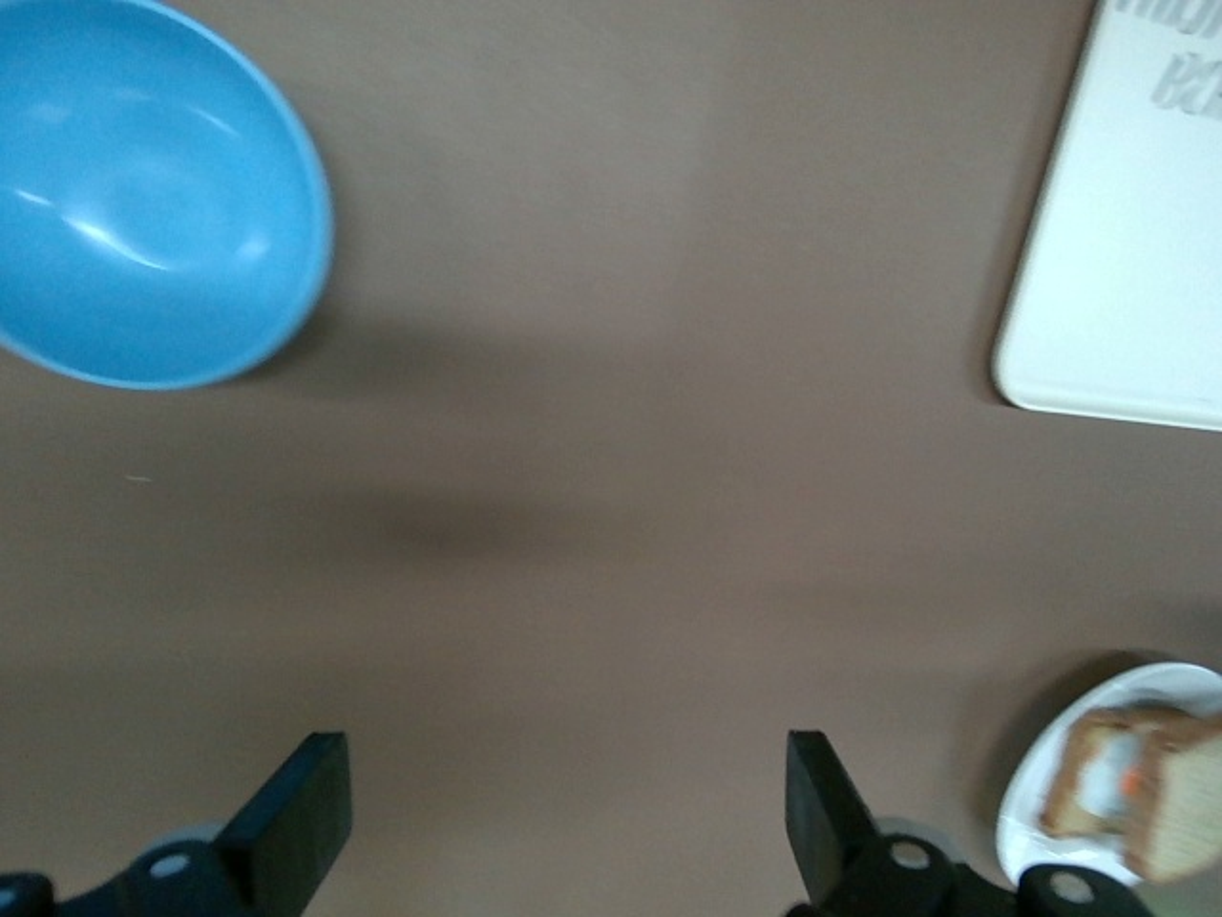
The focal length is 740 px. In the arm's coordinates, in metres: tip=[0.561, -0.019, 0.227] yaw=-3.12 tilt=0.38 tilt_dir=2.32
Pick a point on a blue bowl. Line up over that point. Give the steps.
Blue bowl: pixel (167, 201)
Where the gripper would land: (476, 432)
Offset right in the picture ≈ -0.116 m
Offset up in the picture ≈ 0.114 m
Picture right, in the arm's axes = (cos(yaw), sin(yaw)) = (cos(-3.12), sin(-3.12)) = (-1.000, -0.022)
Picture up, in the arm's axes = (-sin(yaw), cos(yaw)) = (0.022, -1.000)
Move = offset right × picture right + offset up × picture up = -0.116 × (-1.000, -0.022) + 0.114 × (0.022, -1.000) = (0.119, -0.111) m
New position = tip + move = (0.561, -0.019) + (0.119, -0.111) = (0.680, -0.130) m
Distance to move = √(0.119² + (-0.111)²) = 0.163 m
Lined up to begin with (within 0.02 m)? 0.163 ≥ 0.02, so no
